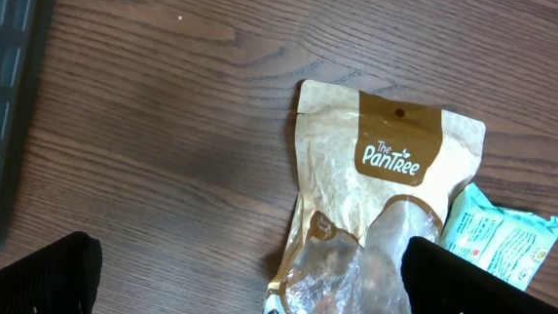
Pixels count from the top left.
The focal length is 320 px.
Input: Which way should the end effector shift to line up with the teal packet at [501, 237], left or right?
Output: right
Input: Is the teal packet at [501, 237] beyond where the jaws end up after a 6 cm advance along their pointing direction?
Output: Yes
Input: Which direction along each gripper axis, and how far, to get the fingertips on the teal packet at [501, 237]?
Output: Right by 19.4 cm, then down by 10.0 cm, then forward by 11.2 cm
